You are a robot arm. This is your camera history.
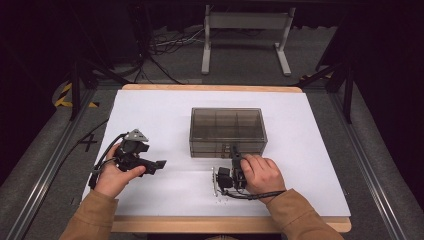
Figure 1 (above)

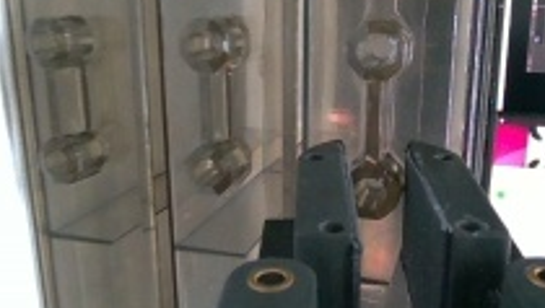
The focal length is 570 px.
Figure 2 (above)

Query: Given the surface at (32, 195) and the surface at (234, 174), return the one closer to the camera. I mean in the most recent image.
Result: The surface at (234, 174).
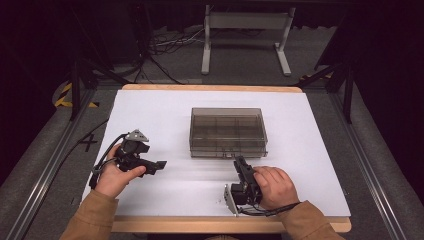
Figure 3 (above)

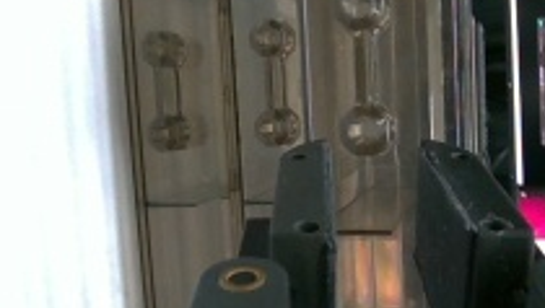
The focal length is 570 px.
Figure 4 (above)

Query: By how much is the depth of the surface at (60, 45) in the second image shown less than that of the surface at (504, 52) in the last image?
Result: 1.403 m.
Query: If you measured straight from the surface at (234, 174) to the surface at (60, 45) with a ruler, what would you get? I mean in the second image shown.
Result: 0.045 m.
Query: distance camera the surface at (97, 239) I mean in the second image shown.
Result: 0.141 m.
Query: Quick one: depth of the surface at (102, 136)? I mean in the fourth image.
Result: 0.176 m.
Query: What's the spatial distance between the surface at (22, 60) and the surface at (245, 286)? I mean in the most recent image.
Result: 0.106 m.
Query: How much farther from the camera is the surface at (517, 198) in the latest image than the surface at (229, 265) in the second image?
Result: 1.325 m.
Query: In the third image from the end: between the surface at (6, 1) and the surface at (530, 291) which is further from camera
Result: The surface at (6, 1).
